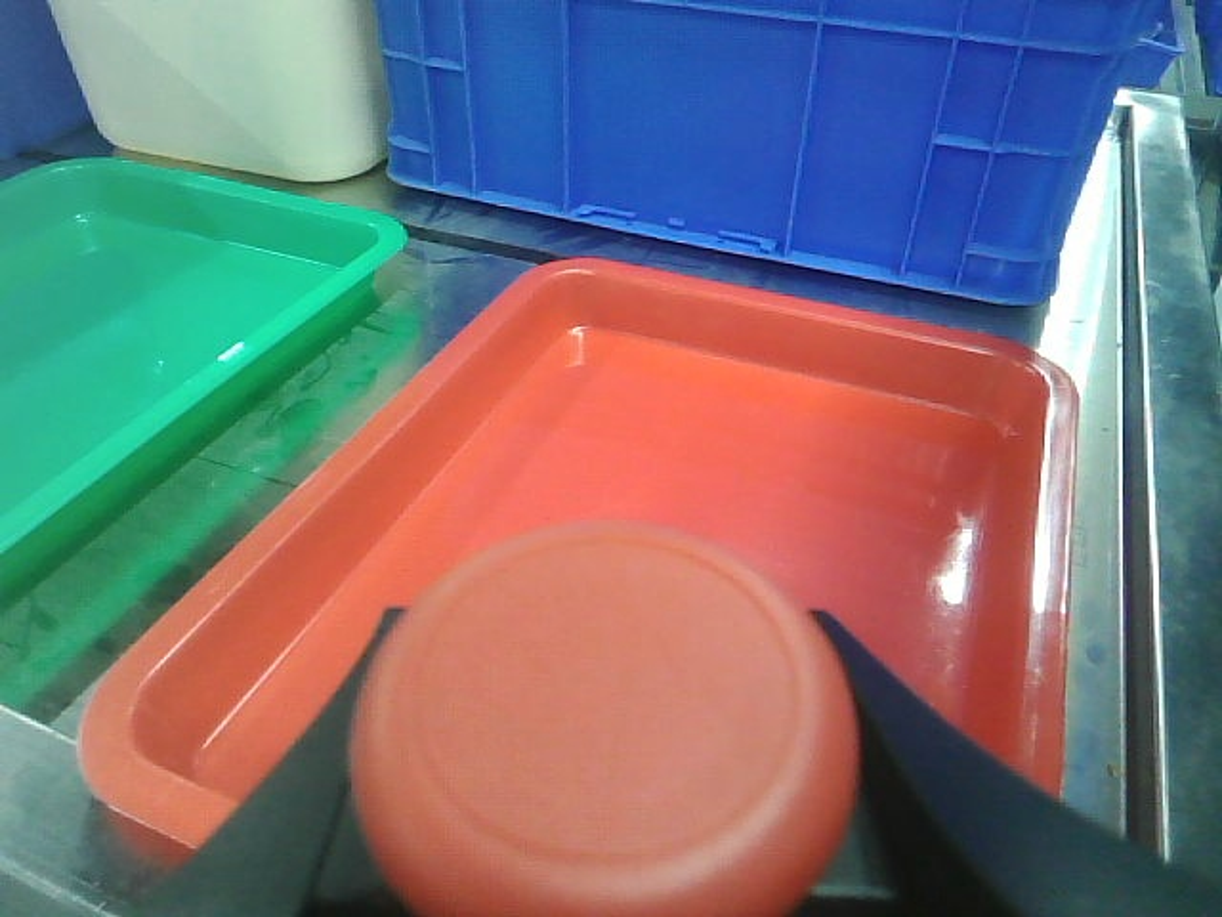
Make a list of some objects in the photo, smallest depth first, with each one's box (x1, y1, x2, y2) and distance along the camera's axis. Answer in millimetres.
- red plastic tray: [80, 260, 1077, 848], 395 mm
- blue plastic crate: [378, 0, 1163, 304], 476 mm
- green plastic tray: [0, 159, 405, 611], 509 mm
- white plastic container: [52, 0, 388, 181], 592 mm
- blue plastic crate: [0, 0, 88, 157], 679 mm

